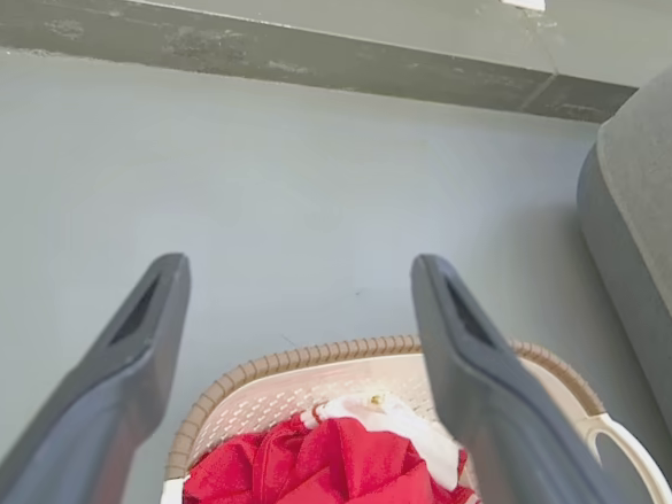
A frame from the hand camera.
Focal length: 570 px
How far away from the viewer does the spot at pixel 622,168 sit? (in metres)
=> I'd say 0.530 metres.
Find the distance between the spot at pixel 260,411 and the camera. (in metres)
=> I'd estimate 0.345 metres.
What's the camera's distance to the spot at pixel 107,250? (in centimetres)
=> It's about 44.4 centimetres away.
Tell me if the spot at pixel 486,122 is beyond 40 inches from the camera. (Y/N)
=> N.
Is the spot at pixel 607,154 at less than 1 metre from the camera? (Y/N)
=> Y.
